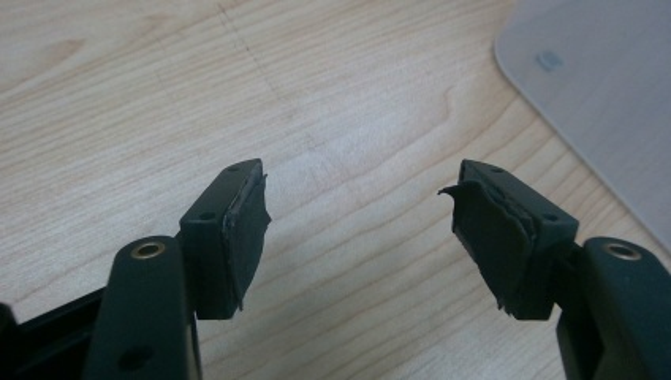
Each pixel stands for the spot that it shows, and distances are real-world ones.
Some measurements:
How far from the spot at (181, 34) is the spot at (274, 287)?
In the real scene, the spot at (274, 287) and the spot at (181, 34) are separated by 12.1 cm, point to point.
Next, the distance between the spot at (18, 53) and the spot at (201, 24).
Taking depth into account, the spot at (18, 53) and the spot at (201, 24) are 7.4 cm apart.
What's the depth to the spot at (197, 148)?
The spot at (197, 148) appears at a camera distance of 13.3 cm.
